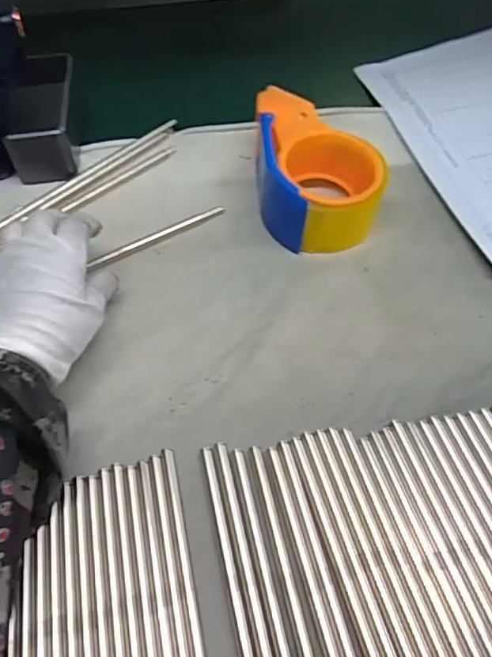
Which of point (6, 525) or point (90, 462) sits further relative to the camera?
point (90, 462)

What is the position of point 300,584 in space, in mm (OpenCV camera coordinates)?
(29, 136, 279)

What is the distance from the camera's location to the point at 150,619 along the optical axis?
0.272 m

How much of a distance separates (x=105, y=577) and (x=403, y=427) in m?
0.194

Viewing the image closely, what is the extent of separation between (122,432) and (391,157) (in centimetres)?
33.8

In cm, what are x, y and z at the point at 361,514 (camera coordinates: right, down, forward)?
(6.5, 10.6, 29.8)

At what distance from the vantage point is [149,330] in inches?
15.02

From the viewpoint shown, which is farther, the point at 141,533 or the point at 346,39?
the point at 346,39

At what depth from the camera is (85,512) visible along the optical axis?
0.304 m

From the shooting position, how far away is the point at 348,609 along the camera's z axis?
0.272 meters

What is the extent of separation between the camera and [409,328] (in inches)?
14.52

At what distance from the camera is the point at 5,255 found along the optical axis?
0.337 m

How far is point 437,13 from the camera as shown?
62.3 centimetres

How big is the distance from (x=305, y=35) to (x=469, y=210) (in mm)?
356

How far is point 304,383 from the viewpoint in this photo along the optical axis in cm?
34.9

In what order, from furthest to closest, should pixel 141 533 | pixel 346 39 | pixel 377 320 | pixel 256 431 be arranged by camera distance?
pixel 346 39 → pixel 377 320 → pixel 256 431 → pixel 141 533

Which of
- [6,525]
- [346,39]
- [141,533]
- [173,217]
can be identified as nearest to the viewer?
[6,525]

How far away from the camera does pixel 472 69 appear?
0.537 metres

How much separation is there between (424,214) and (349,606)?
0.977 ft

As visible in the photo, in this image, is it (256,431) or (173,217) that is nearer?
(256,431)

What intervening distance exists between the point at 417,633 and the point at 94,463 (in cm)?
20.1

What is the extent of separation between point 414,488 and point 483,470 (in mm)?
44

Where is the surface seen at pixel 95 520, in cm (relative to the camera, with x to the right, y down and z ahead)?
(-8.8, 11.2, 30.2)
